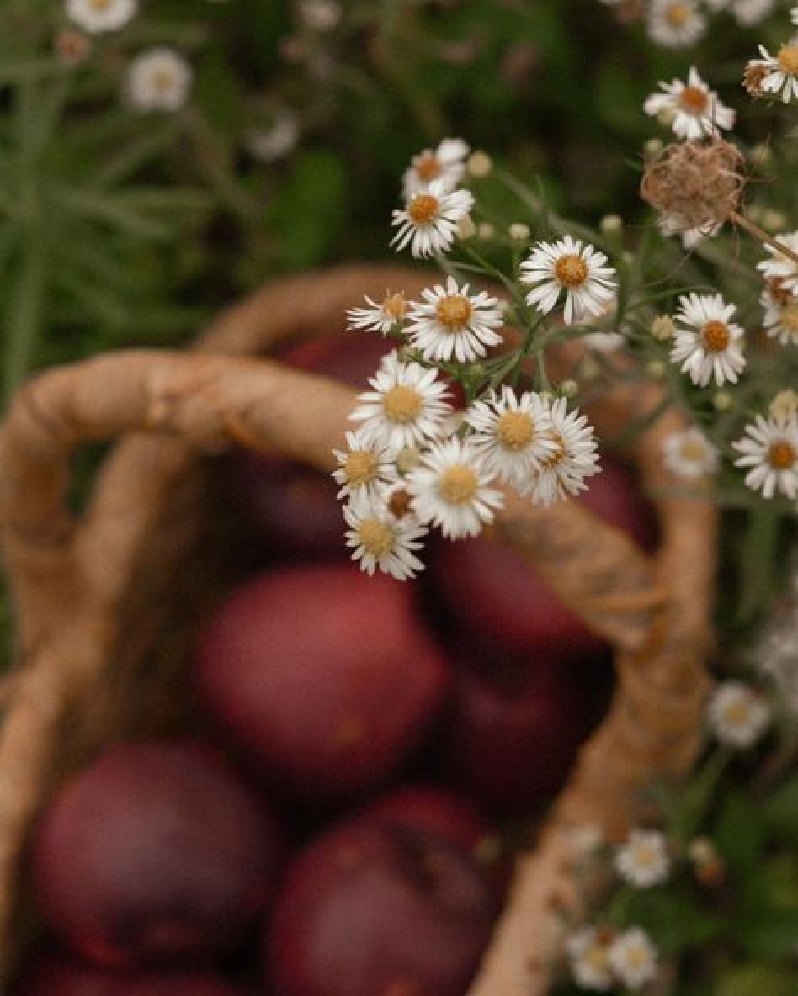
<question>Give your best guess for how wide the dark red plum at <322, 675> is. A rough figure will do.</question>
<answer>0.05 m.</answer>
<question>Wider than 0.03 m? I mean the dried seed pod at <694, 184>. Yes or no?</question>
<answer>No.</answer>
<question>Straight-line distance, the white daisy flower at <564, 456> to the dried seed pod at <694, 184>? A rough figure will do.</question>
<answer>0.05 m.</answer>
